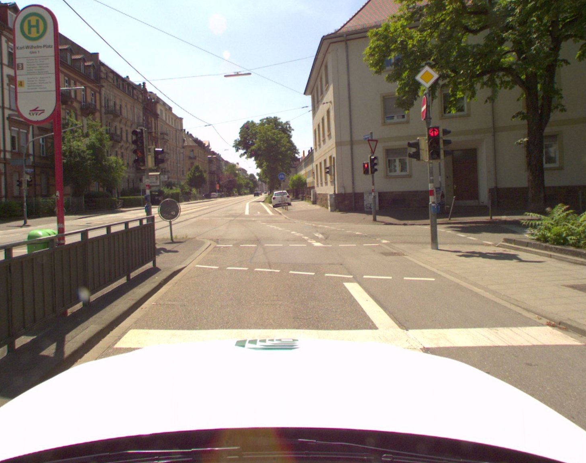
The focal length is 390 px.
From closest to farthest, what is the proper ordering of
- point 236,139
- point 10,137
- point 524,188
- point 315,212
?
point 524,188, point 315,212, point 10,137, point 236,139

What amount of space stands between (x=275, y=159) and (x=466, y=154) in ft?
105

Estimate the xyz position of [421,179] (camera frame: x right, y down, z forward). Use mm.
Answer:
(7024, -2882, 21963)

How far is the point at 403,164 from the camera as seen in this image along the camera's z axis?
22.6m

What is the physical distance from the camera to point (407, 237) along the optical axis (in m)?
12.2

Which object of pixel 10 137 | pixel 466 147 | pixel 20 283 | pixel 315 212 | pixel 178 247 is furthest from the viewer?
pixel 10 137

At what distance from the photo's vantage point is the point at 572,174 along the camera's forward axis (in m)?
19.0

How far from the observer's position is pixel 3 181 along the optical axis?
98.5ft

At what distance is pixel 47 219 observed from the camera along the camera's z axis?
27.0 m

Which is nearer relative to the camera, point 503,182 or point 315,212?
point 503,182

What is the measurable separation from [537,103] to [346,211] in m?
10.5

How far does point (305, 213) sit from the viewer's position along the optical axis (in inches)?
965

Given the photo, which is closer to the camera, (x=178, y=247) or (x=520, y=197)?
(x=178, y=247)

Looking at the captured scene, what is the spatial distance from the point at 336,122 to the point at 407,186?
216 inches

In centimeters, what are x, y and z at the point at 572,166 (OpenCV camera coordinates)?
(1284, -303, 1895)

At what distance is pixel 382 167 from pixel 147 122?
56.5 meters

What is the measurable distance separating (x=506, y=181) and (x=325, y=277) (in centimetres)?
1686

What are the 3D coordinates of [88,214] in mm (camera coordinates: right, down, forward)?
(-17525, -1399, 31895)

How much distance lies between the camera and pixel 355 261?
28.5 feet

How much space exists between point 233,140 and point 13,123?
1304 inches

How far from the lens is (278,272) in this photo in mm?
7492

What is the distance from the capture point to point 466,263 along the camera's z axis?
26.7ft

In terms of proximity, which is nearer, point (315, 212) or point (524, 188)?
point (524, 188)
